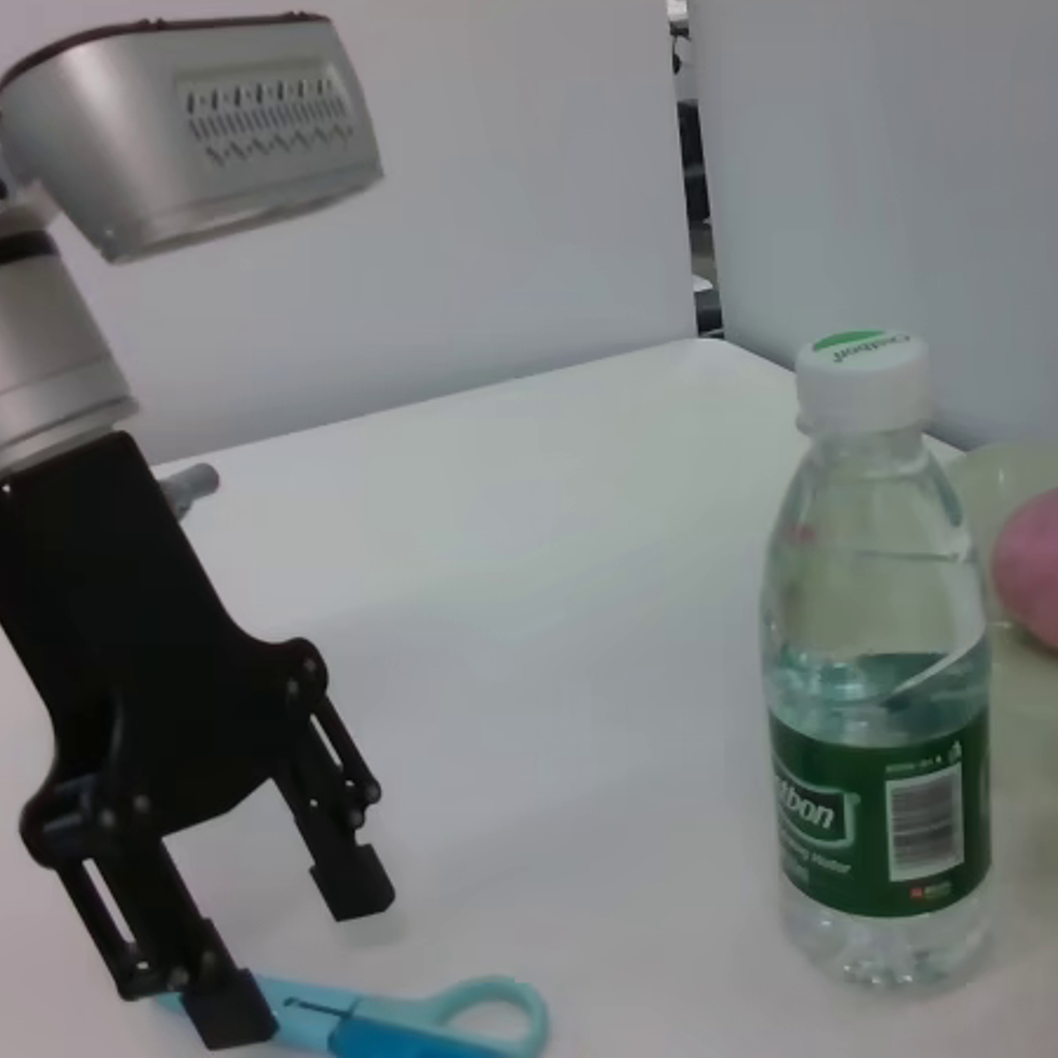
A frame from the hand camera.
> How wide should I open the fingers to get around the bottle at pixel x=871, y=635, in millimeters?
It measures about 57 millimeters.
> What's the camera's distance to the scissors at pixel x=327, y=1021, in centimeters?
Estimated at 39.5 centimeters.
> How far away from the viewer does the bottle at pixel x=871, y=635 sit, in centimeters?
Around 35.3 centimeters.
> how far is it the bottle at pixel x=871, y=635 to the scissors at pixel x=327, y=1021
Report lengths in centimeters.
Roughly 18.6 centimeters.
